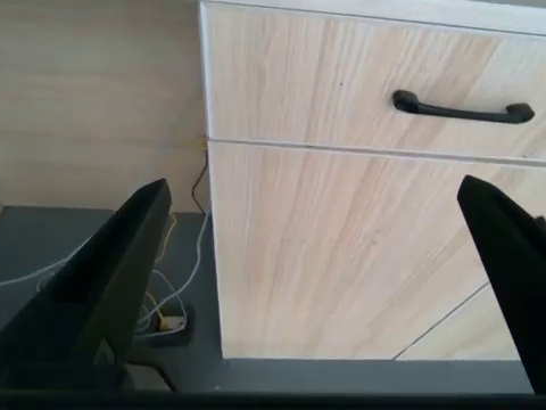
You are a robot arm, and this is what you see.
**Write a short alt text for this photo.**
A robot gripper's two dark fingers frame a pale cabinet, with loose cables on the floor beside it.

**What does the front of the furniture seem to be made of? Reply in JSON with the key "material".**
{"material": "wood or wood-look laminate"}

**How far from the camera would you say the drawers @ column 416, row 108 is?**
33.3 cm

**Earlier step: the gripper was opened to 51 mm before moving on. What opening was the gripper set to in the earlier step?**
51 mm

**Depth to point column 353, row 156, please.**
40.9 cm

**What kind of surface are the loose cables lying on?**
A dark grey floor

